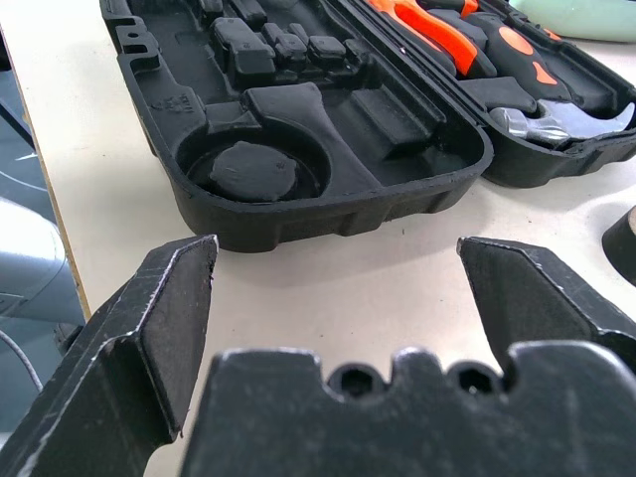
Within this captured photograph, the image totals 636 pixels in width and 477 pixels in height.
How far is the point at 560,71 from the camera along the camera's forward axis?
10.13 inches

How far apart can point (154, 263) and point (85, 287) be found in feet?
0.230

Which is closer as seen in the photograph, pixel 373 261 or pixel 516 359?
pixel 516 359

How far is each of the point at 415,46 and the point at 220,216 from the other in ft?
0.559

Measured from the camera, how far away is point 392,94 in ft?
0.695

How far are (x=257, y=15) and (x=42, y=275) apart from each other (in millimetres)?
283

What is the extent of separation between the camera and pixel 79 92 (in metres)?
0.194

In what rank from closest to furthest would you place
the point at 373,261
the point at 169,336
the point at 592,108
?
the point at 169,336 → the point at 373,261 → the point at 592,108

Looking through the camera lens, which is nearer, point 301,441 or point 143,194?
point 301,441

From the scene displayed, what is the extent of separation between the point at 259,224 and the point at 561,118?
0.186 m

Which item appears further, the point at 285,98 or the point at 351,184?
the point at 285,98

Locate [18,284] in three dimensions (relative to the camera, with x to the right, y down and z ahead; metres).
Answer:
(-0.248, 0.042, 0.325)

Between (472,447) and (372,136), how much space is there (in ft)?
0.551

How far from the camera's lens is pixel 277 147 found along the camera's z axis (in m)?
0.170

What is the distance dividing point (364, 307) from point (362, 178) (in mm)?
49

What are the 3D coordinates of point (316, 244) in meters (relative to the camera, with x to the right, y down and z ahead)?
(0.001, 0.004, 0.155)

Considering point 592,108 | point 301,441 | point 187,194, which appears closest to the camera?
point 301,441

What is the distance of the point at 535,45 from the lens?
0.278 meters

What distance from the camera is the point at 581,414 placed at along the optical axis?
0.141ft

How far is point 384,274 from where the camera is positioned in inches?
5.93

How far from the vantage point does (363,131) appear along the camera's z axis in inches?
7.65

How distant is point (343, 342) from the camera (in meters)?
0.130

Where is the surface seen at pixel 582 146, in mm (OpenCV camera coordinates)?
(135, -44, 196)
